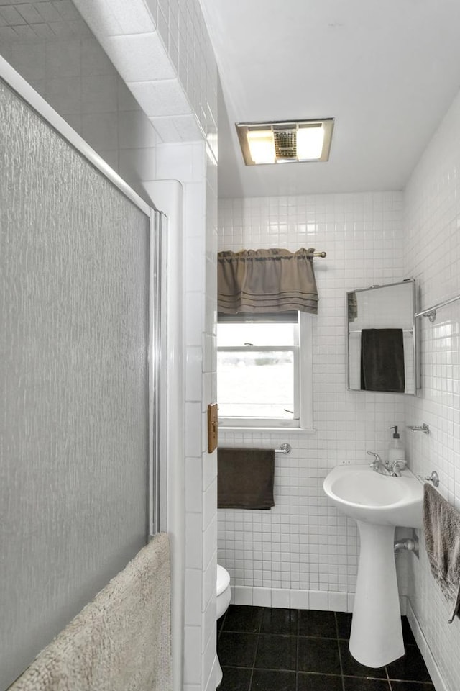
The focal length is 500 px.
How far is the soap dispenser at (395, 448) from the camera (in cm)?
291.2
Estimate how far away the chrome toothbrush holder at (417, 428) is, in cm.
250.4
